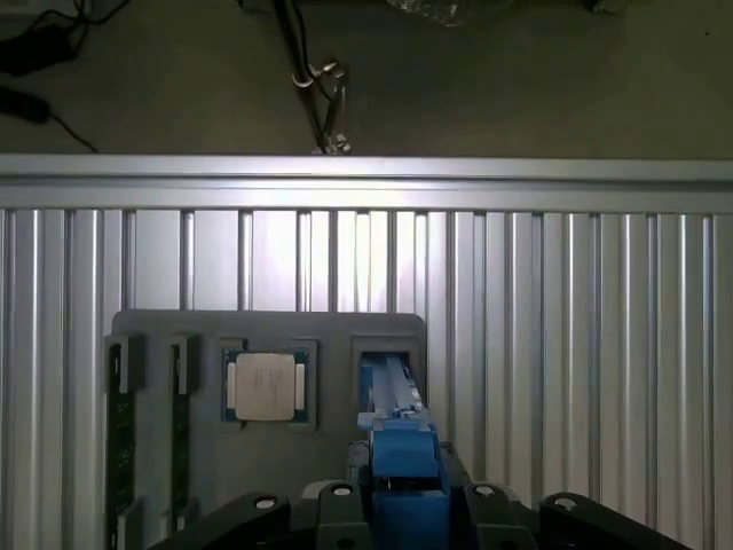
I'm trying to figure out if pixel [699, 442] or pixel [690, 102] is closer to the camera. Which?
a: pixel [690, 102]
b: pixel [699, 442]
b: pixel [699, 442]
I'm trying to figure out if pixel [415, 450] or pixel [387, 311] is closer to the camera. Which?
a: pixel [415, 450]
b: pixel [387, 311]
a: pixel [415, 450]
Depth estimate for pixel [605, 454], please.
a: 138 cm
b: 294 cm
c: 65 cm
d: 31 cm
d: 31 cm
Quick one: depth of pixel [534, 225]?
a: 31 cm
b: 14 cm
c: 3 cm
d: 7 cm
a: 31 cm
